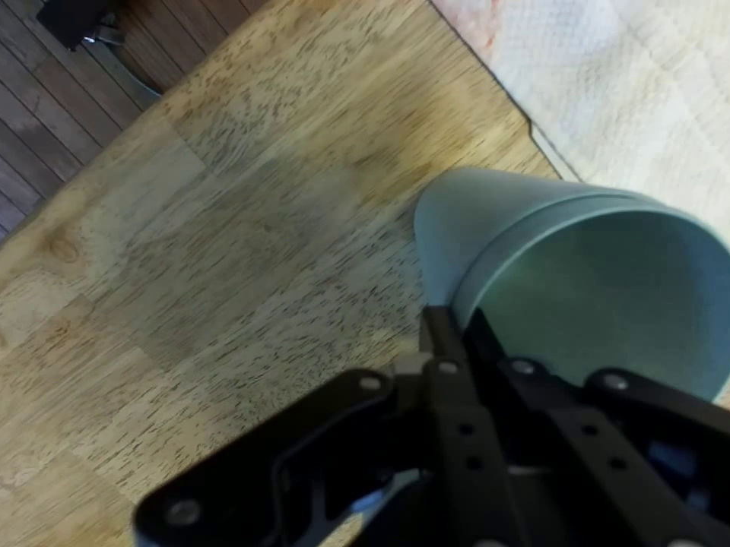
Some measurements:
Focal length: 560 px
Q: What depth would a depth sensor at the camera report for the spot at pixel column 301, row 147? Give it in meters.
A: 0.279 meters.
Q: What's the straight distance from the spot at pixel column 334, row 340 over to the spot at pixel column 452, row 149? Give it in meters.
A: 0.123 meters.
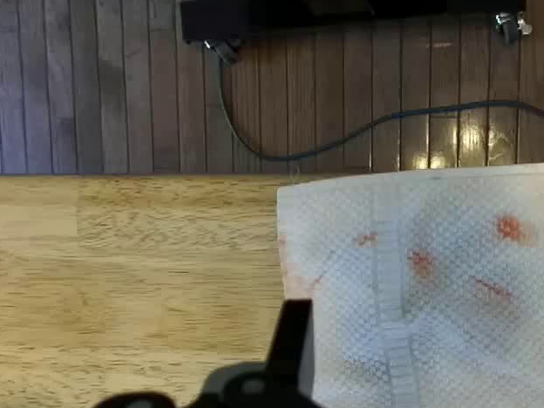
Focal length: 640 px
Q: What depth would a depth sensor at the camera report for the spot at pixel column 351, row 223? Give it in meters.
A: 0.381 meters.
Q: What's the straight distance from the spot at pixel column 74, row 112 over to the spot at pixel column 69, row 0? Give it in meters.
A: 0.234 meters.
